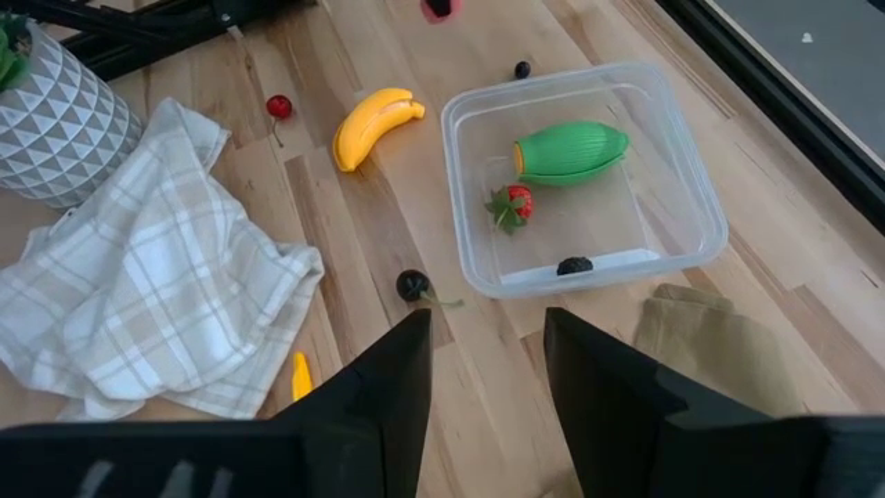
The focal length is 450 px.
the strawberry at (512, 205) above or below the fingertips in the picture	above
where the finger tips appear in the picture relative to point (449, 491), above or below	above
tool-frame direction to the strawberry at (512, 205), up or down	down
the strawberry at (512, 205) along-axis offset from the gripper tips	0.238 m
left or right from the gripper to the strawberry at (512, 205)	right
